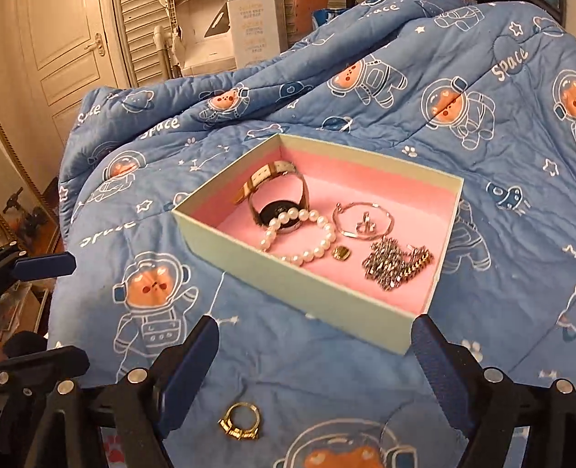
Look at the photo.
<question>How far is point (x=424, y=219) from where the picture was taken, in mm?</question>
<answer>239 millimeters</answer>
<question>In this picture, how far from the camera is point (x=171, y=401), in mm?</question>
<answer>66 millimeters</answer>
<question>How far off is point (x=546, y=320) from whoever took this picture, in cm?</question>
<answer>14.0 centimeters</answer>
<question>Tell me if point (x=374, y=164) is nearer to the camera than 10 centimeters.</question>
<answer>nope</answer>
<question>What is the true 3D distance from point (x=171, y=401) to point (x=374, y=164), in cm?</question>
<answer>24.4 centimeters</answer>
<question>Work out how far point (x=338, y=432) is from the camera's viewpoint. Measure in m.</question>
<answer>0.128 meters</answer>
